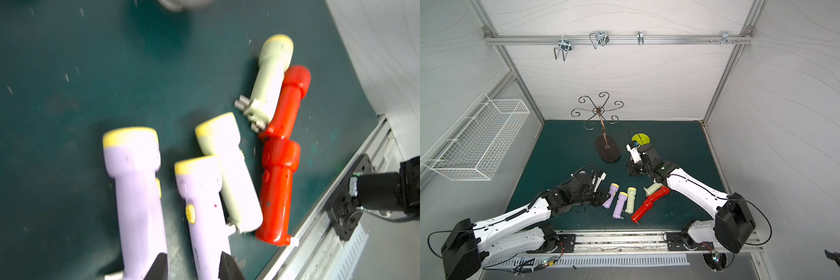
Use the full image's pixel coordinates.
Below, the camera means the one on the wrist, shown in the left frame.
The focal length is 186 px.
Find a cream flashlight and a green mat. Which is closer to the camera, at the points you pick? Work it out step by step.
Cream flashlight: at (230, 171), depth ≈ 19.4 cm
Green mat: at (18, 115), depth ≈ 14.5 cm
Depths: 14.5 < 19.4
Closer: green mat
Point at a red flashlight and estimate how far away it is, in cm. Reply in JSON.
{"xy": [278, 189], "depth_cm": 22.4}
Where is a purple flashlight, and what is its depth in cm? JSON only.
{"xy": [136, 200], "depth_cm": 14.3}
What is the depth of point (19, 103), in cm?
14.6
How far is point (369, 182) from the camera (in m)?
0.327
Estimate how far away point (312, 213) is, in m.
0.299
